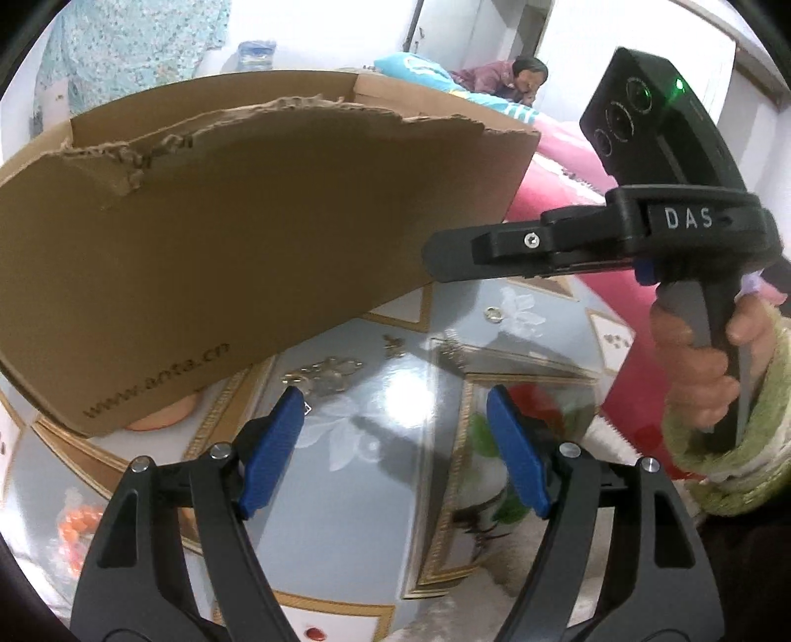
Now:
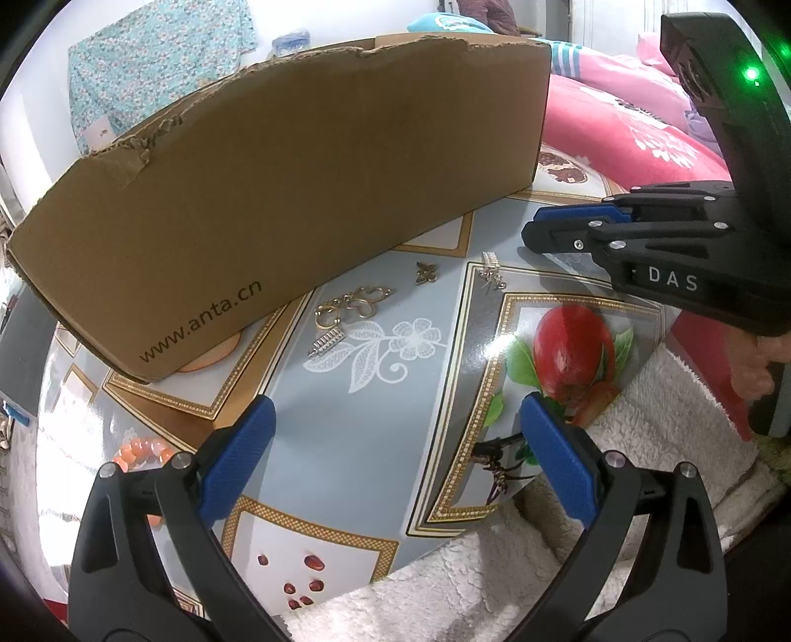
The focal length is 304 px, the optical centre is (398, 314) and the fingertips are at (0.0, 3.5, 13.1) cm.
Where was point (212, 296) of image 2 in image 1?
[176, 354]
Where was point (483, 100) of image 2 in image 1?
[477, 184]
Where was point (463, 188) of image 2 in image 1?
[435, 262]
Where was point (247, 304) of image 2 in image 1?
[210, 366]
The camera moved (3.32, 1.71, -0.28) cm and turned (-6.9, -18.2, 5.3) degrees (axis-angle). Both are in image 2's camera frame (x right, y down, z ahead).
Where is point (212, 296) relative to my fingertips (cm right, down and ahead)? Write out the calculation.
Match in image 1: (176, 354)
Lens distortion: too large to triangulate
Depth by eye ≈ 11.8 cm
Right of the camera ≈ -8.3 cm
Down from the camera ≈ -0.8 cm
Offset = (right, down, depth) − fingertips = (-8.3, -0.8, 11.8) − (0.0, 3.5, 13.1) = (-8.3, -4.3, -1.3) cm
Between the fingers? no
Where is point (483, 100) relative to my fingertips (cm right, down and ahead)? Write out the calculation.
Match in image 1: (477, 184)
Lens distortion: too large to triangulate
Depth by eye ≈ 12.4 cm
Right of the camera ≈ 4.4 cm
Down from the camera ≈ -11.1 cm
Offset = (right, down, depth) − fingertips = (4.4, -11.1, 12.4) − (0.0, 3.5, 13.1) = (4.4, -14.6, -0.7) cm
Between the fingers? no
